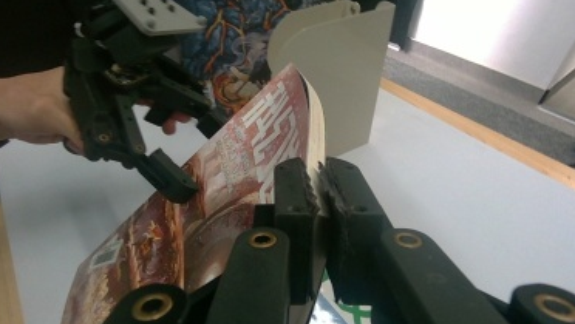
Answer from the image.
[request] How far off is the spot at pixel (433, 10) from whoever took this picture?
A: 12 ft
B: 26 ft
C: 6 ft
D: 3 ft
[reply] C
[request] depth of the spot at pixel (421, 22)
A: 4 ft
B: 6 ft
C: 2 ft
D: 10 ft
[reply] B
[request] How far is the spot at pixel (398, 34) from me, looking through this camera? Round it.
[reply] 6 ft
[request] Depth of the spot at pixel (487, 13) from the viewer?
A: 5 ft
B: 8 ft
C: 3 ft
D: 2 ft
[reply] A
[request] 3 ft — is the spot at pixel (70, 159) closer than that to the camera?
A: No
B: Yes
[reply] B
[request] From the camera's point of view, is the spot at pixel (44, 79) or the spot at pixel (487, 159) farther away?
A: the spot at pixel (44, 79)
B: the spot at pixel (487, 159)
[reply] B
